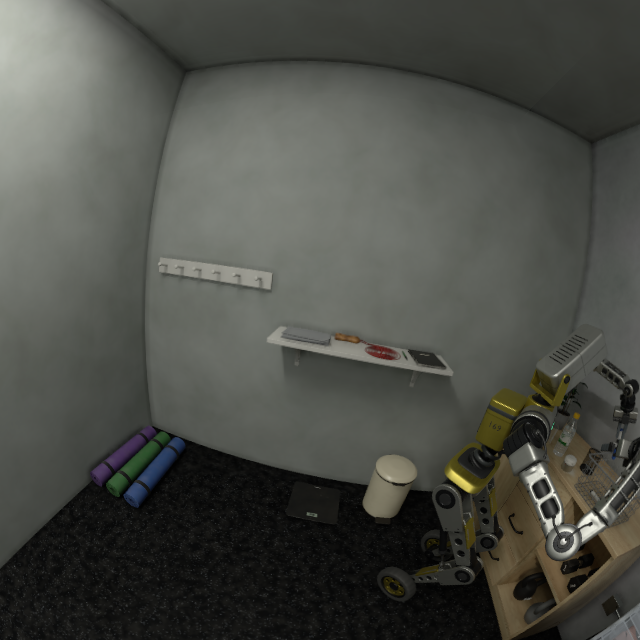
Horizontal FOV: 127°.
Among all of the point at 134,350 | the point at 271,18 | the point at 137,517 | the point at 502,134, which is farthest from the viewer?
the point at 134,350

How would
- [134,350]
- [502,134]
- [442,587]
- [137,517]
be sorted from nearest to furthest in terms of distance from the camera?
[442,587], [137,517], [502,134], [134,350]

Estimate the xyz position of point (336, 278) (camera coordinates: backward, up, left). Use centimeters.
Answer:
(-147.1, 21.3, -8.5)

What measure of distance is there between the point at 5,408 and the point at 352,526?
73.83 inches

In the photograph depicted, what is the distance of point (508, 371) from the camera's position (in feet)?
4.755

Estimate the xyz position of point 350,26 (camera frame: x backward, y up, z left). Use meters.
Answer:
(-0.854, 1.392, -0.145)

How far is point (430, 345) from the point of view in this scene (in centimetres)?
148.1

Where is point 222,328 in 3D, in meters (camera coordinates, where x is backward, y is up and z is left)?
(-1.616, -0.050, 0.568)

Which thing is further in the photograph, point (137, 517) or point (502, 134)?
point (502, 134)

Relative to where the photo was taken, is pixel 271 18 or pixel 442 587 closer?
pixel 271 18

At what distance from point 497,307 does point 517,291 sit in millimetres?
159

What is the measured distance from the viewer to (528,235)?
127.1 cm

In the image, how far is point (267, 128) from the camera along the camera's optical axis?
1333 millimetres

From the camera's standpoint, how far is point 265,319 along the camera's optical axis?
156.9cm

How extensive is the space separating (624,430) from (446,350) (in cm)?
103.3

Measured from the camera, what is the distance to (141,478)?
126.2cm

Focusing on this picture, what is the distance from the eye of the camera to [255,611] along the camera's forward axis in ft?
2.531

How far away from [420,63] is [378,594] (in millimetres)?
2713

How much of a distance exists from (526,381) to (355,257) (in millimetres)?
1305

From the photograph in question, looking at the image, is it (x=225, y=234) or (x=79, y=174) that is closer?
(x=79, y=174)

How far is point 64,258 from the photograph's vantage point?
3.101 feet

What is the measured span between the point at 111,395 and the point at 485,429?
1.928 metres

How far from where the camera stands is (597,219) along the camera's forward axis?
1.103 metres
